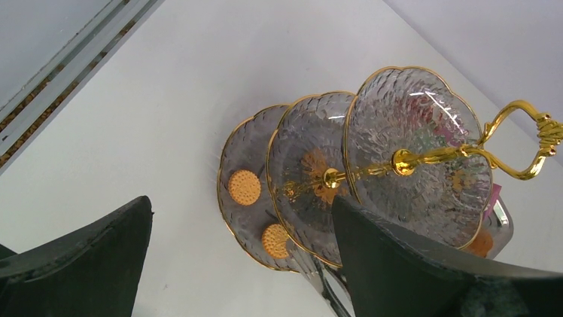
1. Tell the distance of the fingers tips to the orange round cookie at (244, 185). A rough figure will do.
301mm
